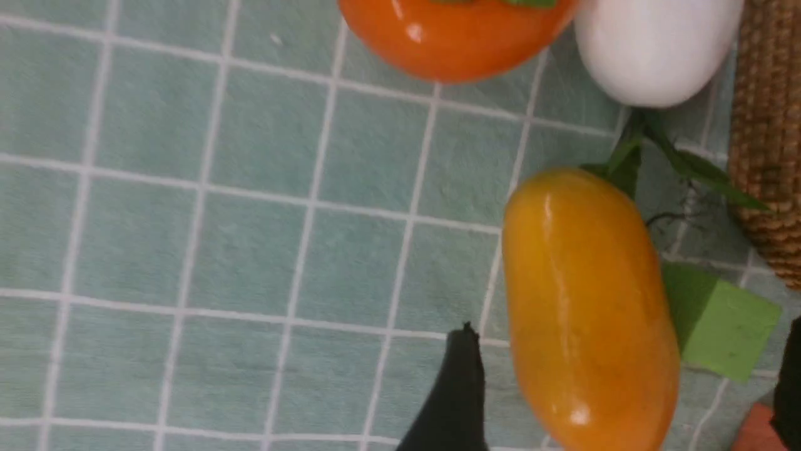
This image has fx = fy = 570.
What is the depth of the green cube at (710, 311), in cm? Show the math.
Real span ≈ 3.5 cm
Opposite edges: (687, 362), (725, 282)
Span in pixels = sqrt((725 - 687)^2 + (362 - 282)^2) = 89 px
Depth = focal length * real span / span in pixels = 570 * 3.5 / 89 = 22.4 cm
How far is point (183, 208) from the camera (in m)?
0.21
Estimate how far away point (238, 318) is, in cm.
22.0
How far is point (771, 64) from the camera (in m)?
0.23
